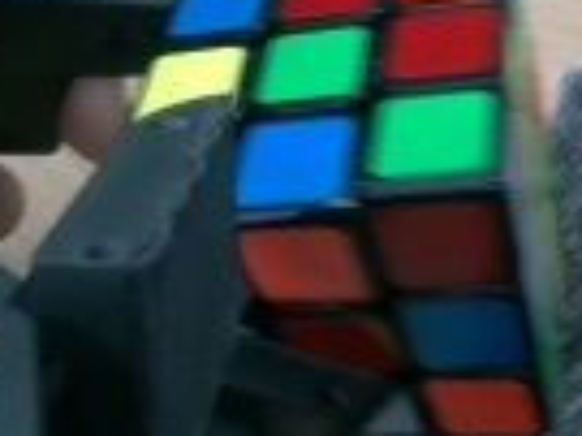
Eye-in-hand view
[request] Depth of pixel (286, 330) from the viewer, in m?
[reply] approximately 0.133 metres
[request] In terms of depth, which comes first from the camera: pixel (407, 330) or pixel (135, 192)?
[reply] pixel (135, 192)
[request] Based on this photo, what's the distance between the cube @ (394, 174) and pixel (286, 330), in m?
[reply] approximately 0.032 metres
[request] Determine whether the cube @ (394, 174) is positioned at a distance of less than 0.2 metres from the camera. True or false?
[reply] true
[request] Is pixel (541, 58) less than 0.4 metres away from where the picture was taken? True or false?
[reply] true
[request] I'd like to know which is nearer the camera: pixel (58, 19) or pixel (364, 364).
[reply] pixel (364, 364)
